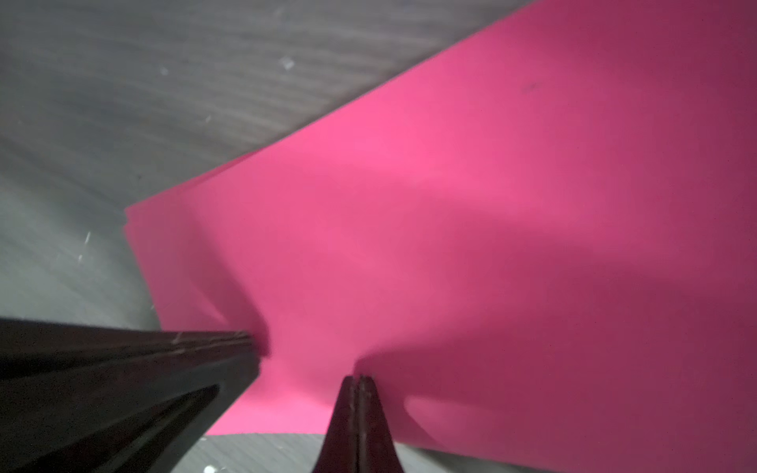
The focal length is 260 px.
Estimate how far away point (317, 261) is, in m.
0.093
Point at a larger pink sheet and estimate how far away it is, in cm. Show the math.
Location: (490, 242)
Edges: (441, 53), (441, 449)
Size in pixels = 449 - 53 = 396 px
Actual size ~ 11.2 cm
Depth = focal length * actual size / size in pixels = 260 * 11.2 / 396 = 7.4 cm
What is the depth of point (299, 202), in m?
0.092
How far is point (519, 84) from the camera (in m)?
0.064
